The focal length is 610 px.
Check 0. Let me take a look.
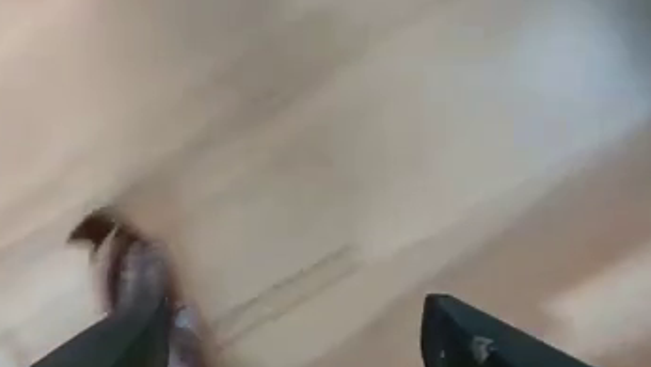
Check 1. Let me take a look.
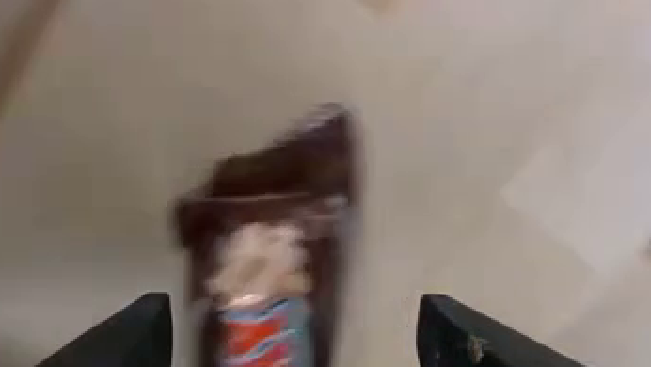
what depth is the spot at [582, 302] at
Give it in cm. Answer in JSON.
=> {"result_cm": 15.5}
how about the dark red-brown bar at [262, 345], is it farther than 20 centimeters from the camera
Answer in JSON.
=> {"result": false}
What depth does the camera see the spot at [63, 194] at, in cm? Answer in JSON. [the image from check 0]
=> {"result_cm": 21.3}
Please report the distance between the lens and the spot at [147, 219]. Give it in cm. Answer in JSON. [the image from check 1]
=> {"result_cm": 11.2}
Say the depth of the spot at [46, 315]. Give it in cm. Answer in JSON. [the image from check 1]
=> {"result_cm": 11.5}
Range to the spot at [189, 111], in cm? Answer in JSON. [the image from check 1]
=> {"result_cm": 10.5}
